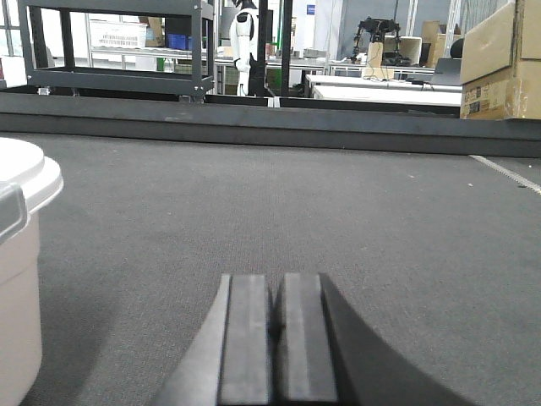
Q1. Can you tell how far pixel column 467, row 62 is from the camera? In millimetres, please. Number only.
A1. 1208

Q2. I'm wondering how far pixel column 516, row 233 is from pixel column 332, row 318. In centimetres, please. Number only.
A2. 57.1

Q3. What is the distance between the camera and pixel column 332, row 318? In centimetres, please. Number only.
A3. 9.1

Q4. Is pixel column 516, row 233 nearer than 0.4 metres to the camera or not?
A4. no

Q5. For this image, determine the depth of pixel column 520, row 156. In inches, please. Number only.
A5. 40.0

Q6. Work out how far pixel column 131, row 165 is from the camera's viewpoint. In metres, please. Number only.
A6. 0.796

